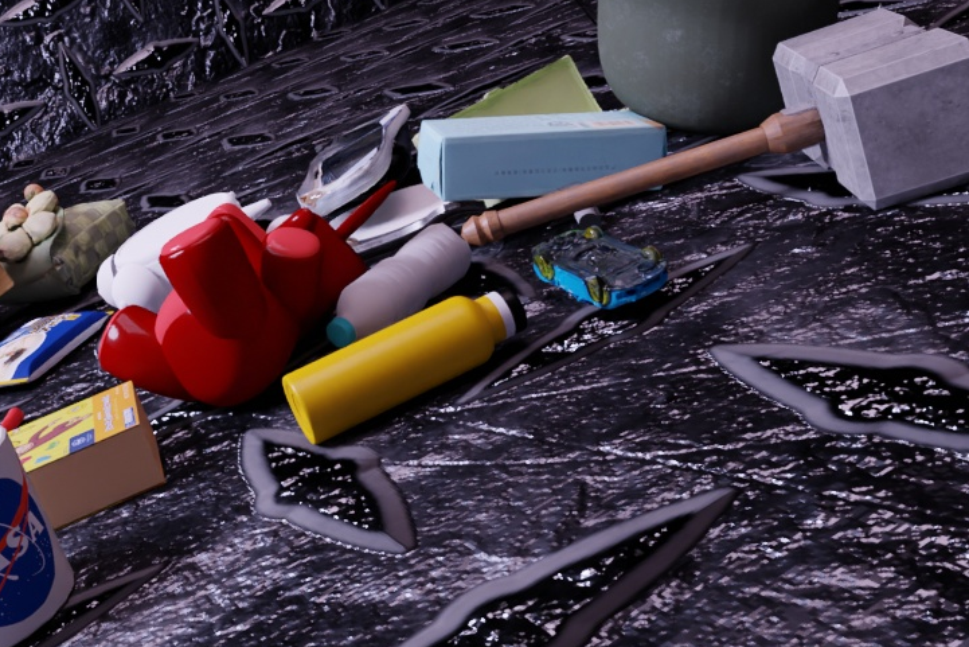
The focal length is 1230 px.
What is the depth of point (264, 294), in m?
0.785
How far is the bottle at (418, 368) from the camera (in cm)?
71.4
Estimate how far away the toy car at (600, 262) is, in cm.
75.0
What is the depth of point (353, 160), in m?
1.164
